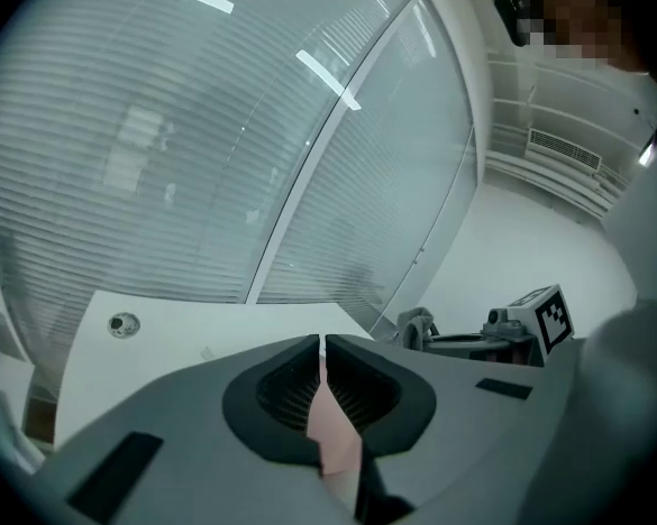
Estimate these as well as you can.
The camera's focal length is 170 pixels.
is the camera less than 290 centimeters away from point <446, 238>
Return a boolean.
true

ok so point <283, 130> and point <402, 292>, which one is further away from the camera in this shot
point <402, 292>

What is the distance between the camera and point <295, 189> in centimeters? Just the number.
38.6

Need to know if point <195, 304> is further from the camera than point <372, 246>. Return a boolean.
false

How far does the camera sit from point <335, 305> in centimeters? Just the number.
70.5

